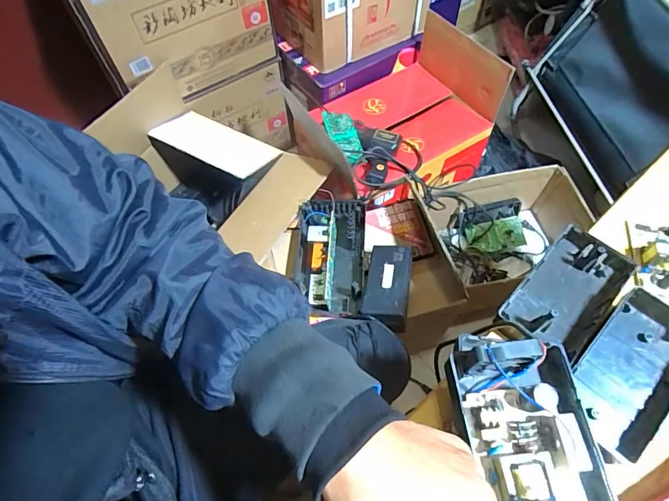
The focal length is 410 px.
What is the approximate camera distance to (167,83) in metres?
0.92

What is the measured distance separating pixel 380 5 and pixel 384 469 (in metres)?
0.99

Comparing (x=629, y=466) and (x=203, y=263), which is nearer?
(x=203, y=263)

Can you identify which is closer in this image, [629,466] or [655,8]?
[629,466]

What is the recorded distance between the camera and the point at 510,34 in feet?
4.52

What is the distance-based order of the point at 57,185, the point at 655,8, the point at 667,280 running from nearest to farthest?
the point at 57,185
the point at 667,280
the point at 655,8

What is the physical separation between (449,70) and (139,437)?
3.214ft

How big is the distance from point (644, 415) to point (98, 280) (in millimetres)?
467

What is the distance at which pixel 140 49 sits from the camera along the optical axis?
2.749 ft

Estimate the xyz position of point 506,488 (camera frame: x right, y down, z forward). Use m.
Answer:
(0.117, 0.161, 0.280)

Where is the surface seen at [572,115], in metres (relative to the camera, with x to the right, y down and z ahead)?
(0.600, -0.341, 1.042)

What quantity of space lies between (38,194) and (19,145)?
3.0cm

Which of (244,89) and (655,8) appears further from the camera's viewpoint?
(244,89)

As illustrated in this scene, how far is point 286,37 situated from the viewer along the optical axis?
1.03 m

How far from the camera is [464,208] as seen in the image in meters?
1.04

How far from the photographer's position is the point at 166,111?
96.2cm

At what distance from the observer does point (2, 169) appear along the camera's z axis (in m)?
0.23

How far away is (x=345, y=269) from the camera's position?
77.7 cm

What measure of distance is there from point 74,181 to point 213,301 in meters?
0.11

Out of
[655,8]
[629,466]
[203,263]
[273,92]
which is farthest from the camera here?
[273,92]

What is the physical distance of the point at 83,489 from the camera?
321 millimetres

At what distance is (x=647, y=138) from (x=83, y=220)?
40.31 inches

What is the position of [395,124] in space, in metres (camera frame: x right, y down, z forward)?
(0.147, -0.304, 1.000)
